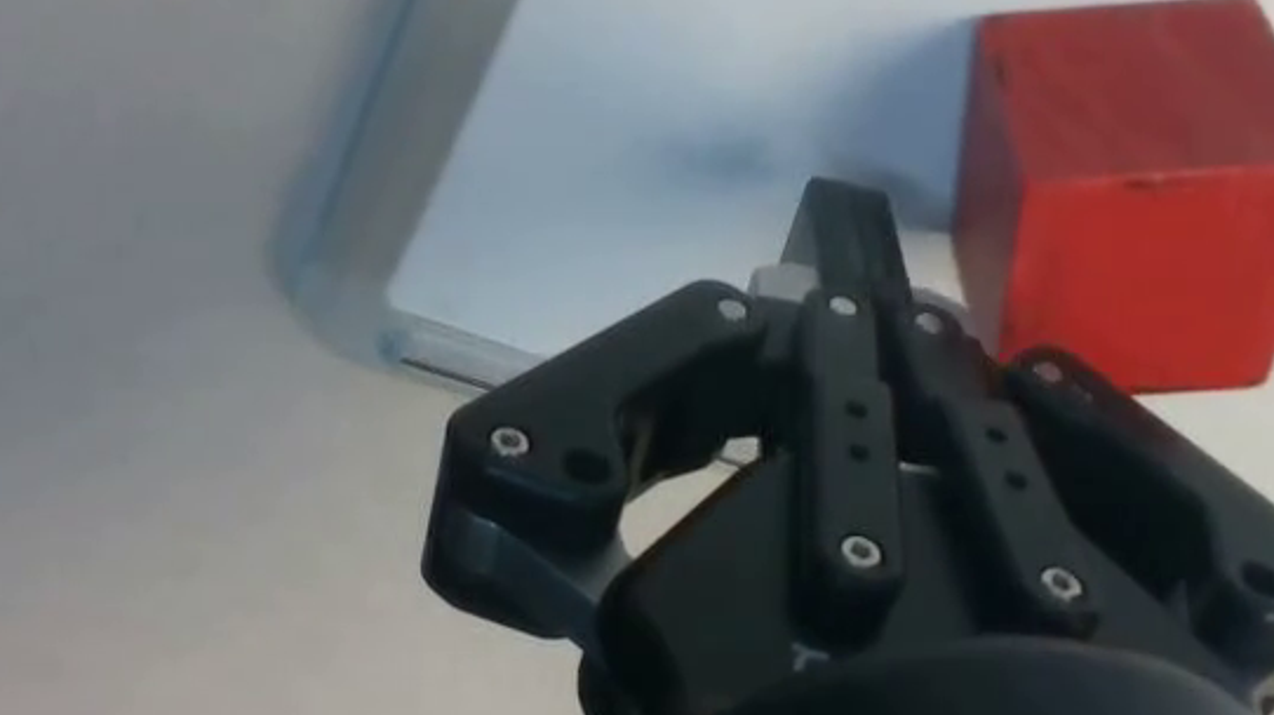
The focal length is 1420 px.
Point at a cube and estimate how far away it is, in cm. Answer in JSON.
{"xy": [1141, 186], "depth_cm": 22.1}
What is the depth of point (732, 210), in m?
0.289
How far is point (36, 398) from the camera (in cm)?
32.8
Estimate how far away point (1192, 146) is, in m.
0.225
